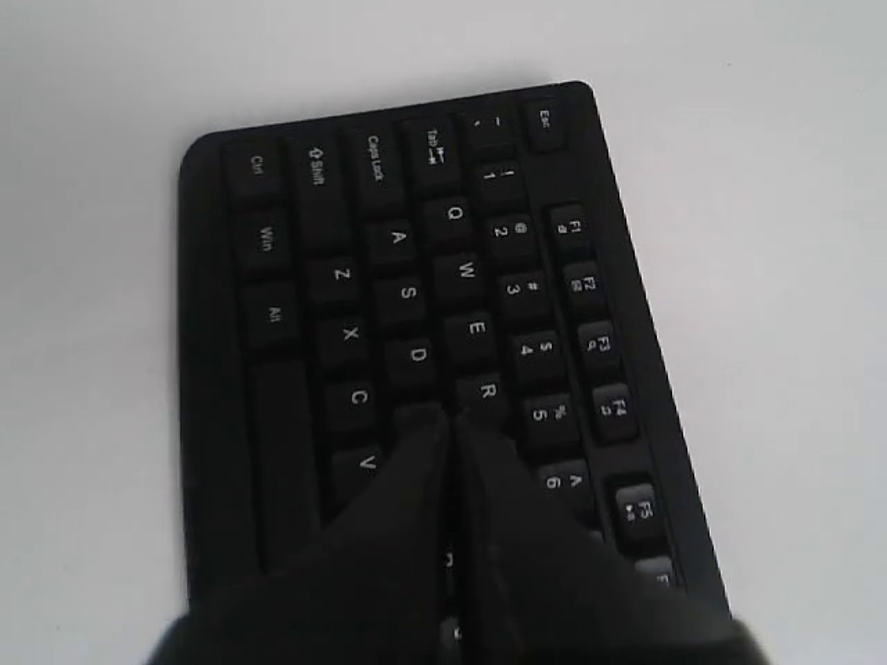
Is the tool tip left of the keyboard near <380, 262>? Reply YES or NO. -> NO
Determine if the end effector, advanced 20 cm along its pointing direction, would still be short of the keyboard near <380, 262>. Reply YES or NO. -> NO
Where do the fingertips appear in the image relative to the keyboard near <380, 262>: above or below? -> below
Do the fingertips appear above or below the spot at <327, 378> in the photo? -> below
